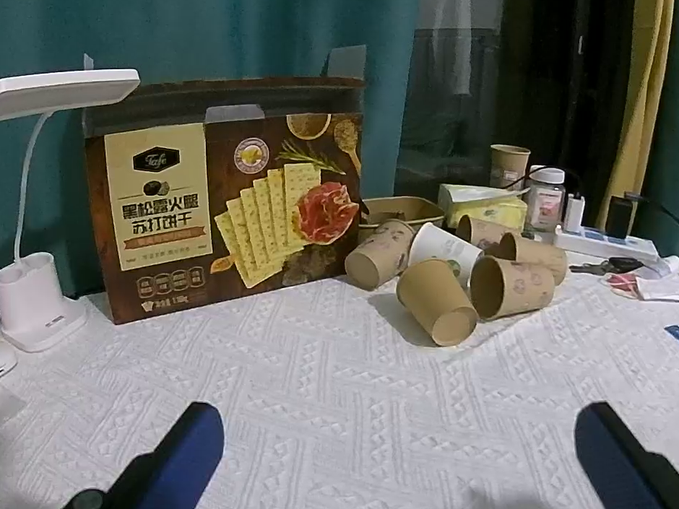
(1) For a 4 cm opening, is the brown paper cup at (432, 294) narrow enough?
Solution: nope
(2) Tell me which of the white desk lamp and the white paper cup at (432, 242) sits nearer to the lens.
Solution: white desk lamp
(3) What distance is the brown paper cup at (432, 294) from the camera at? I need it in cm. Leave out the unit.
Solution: 45.5
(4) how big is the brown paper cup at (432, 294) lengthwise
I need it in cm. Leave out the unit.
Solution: 9.6
